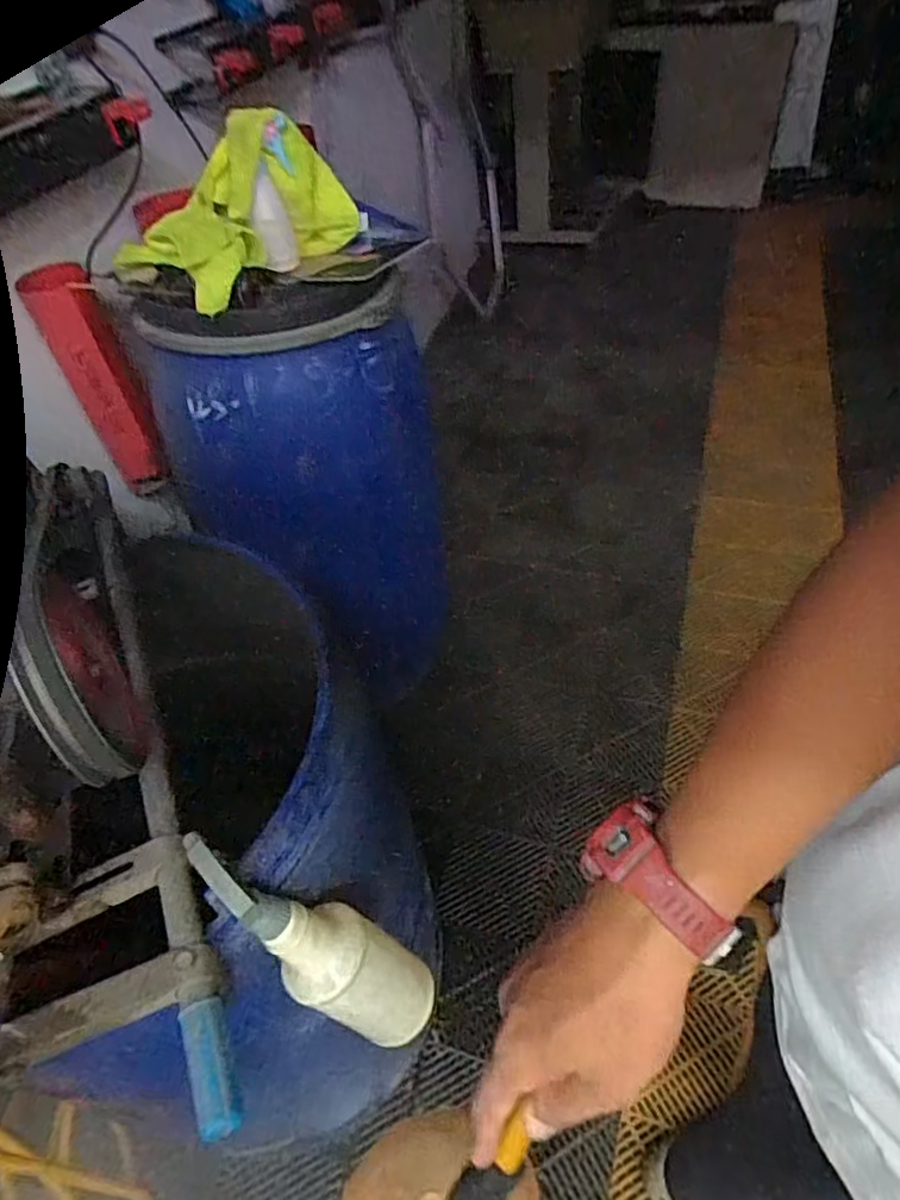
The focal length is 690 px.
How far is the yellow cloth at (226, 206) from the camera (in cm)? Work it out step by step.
Edges: (270, 107), (132, 279)
Real size ≈ 32.7 cm
Apparent size = √((270 - 132)² + (279 - 107)²) = 221 px
Distance from the camera = focal length × real size / apparent size = 690 × 32.7 / 221 = 102.1 cm
